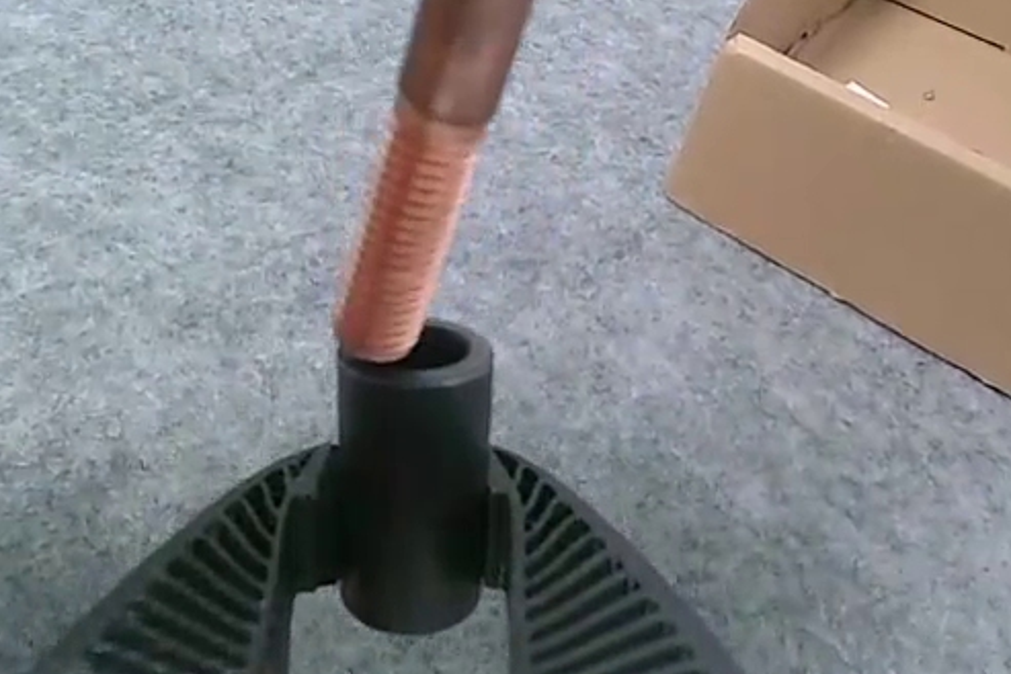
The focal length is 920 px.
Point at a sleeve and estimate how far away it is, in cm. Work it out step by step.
Pixel: (413, 476)
Opposite edges: (334, 472), (489, 481)
Size in pixels = √((489 − 334)² + (481 − 472)²) = 155 px
True size ≈ 2.0 cm
Depth = focal length × true size / size in pixels = 920 × 2.0 / 155 = 11.9 cm
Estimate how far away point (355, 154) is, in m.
0.322
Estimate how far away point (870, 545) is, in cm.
25.3
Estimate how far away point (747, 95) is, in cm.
28.1
